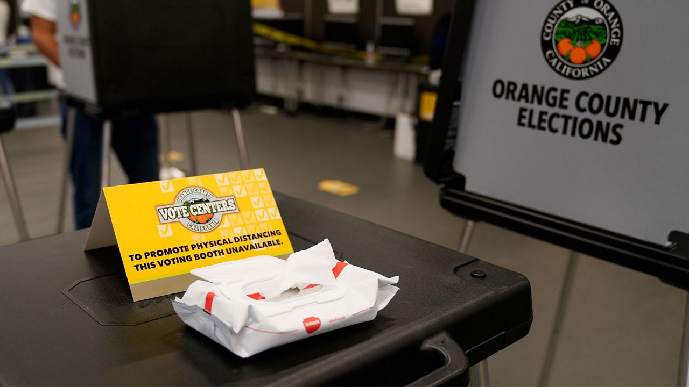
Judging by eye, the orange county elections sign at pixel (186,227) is 82.0 cm from the camera.
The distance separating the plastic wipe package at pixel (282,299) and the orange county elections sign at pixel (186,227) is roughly 12.3 cm.
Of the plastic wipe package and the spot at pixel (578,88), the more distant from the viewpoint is the spot at pixel (578,88).
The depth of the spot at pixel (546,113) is 98.7 cm.
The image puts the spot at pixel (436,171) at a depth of 105.1 cm.
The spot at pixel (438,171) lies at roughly 105.1 cm from the camera.
